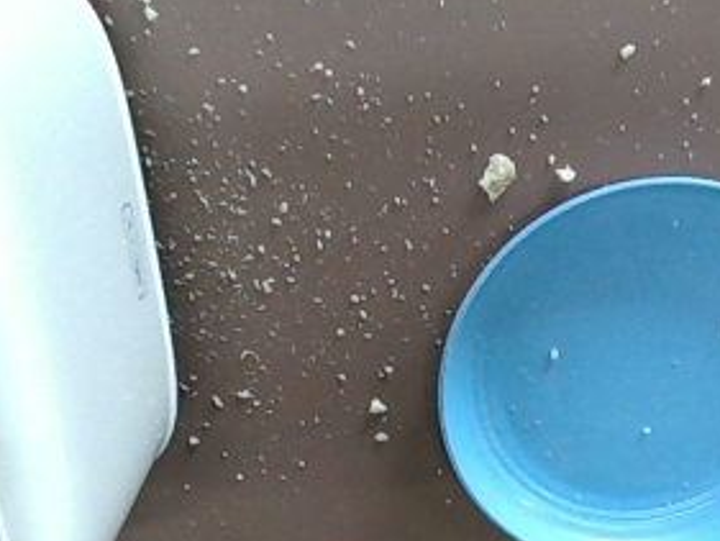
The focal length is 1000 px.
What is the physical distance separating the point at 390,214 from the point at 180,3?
0.12 meters

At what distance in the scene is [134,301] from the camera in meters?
0.40

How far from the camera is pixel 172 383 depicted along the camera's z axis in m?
0.45

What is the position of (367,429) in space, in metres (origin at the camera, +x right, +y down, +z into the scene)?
(0.004, 0.076, 0.475)

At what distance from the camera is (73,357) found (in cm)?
32.9

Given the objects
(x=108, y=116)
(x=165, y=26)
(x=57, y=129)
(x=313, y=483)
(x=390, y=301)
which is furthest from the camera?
(x=313, y=483)

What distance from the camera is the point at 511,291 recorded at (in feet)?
1.44

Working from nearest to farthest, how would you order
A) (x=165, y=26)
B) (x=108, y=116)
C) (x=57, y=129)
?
(x=57, y=129) < (x=108, y=116) < (x=165, y=26)

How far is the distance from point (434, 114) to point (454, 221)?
0.05 meters

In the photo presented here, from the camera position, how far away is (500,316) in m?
0.44

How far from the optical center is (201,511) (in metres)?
0.49

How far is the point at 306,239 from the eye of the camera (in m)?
0.45

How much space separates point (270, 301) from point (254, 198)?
46 millimetres

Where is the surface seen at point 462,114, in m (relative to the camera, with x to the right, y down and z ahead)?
(0.044, -0.065, 0.429)

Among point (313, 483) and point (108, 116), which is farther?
point (313, 483)

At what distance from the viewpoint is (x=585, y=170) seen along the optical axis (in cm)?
43.4

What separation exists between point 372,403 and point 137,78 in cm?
17.3

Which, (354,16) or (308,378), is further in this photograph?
(308,378)

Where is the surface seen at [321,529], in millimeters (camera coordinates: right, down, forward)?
(-19, 130, 492)

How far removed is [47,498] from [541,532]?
24.7cm

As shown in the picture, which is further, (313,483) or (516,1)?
(313,483)

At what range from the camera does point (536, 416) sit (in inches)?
18.29
